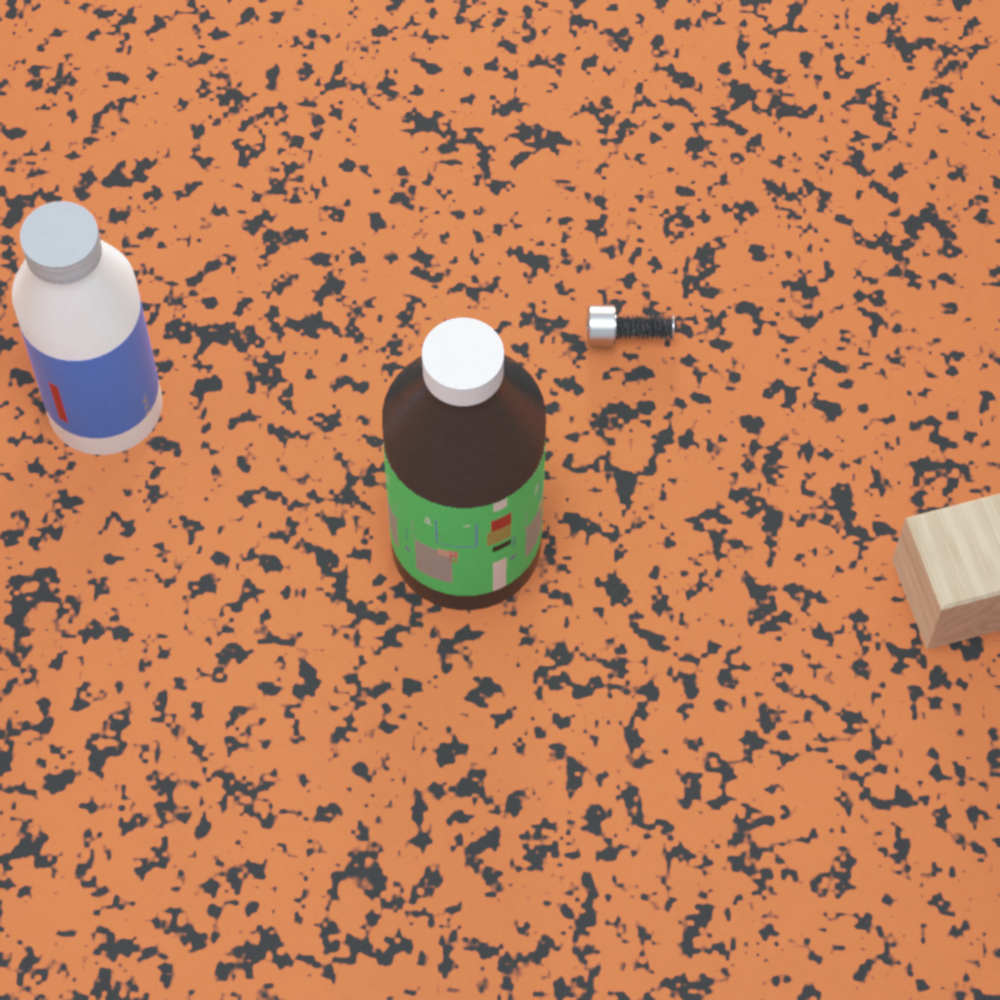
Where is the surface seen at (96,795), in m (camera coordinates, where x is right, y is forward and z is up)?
(-0.162, 1.066, -0.119)

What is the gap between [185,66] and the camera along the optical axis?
1.226m

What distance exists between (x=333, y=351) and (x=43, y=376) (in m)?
0.136

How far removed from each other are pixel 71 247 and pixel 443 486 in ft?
0.563

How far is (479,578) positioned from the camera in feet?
3.530

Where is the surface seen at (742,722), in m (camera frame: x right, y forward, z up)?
(0.099, 1.081, -0.091)

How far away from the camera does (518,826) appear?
1.061 metres

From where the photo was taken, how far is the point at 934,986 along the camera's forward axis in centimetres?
103.2

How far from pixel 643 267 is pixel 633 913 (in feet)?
0.977

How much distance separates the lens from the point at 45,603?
1104 mm

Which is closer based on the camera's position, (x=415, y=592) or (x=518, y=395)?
(x=518, y=395)

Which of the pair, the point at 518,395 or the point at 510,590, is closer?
the point at 518,395

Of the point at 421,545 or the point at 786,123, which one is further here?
the point at 786,123

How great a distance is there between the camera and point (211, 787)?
1.068 metres

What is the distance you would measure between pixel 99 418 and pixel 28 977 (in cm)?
23.3

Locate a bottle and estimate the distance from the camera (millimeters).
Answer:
[85,332], 1048 millimeters

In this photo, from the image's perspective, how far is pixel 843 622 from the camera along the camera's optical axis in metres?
1.101

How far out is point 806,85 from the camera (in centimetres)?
122.2
